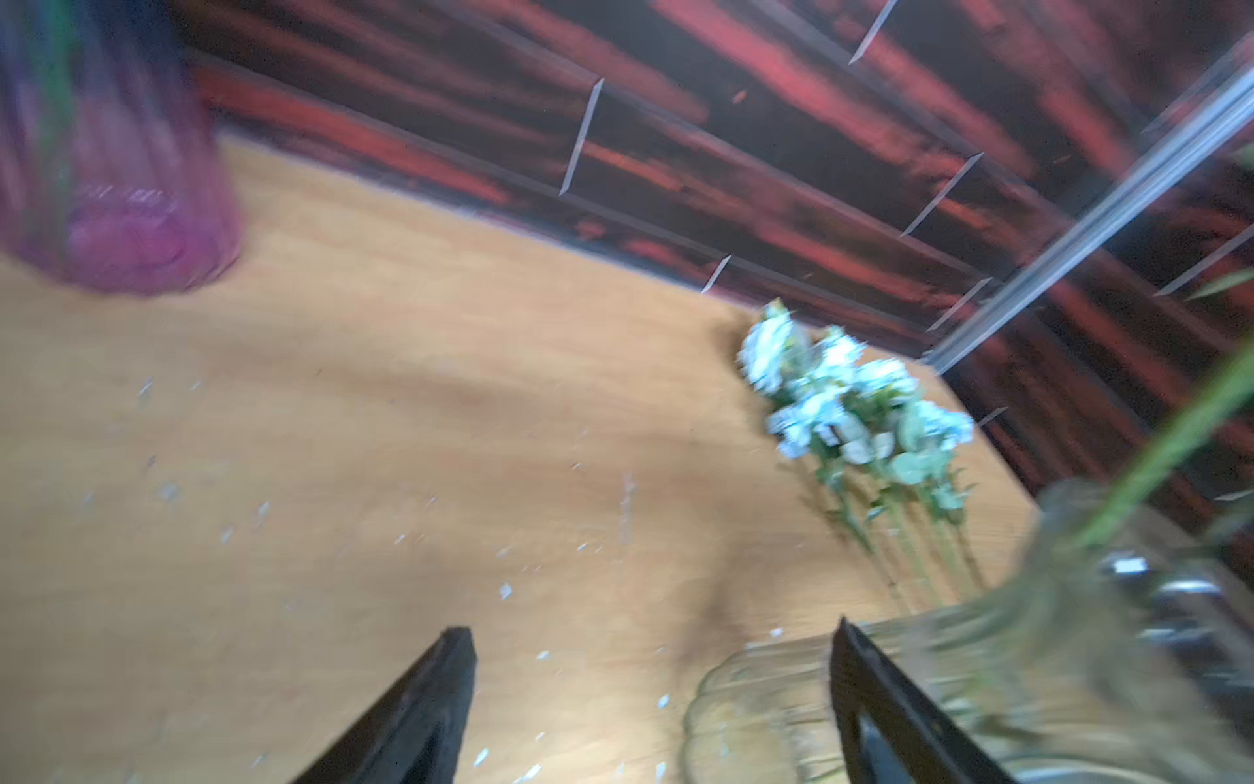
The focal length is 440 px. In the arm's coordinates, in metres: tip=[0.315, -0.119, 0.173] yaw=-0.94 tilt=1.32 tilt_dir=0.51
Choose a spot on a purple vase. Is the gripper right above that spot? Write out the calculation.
Purple vase: at (119, 213)
Going straight down, the gripper lands at: (483, 776)
Offset right in the image ≈ -0.256 m
Offset up in the image ≈ 0.198 m
Image right, in the arm's axes = (cos(yaw), sin(yaw)) = (cos(-0.94), sin(-0.94)) = (0.590, -0.808)
Image up, in the arm's axes = (-sin(yaw), cos(yaw)) = (0.808, 0.590)
Move = offset right × image right + offset up × image up = -0.256 × (0.590, -0.808) + 0.198 × (0.808, 0.590) = (0.009, 0.324) m
Target = tip + move = (0.315, -0.119) + (0.009, 0.324) = (0.324, 0.205) m
Length of the move = √(0.009² + 0.324²) = 0.324 m
Lined up (within 0.02 m)? 0.324 ≥ 0.02, so no
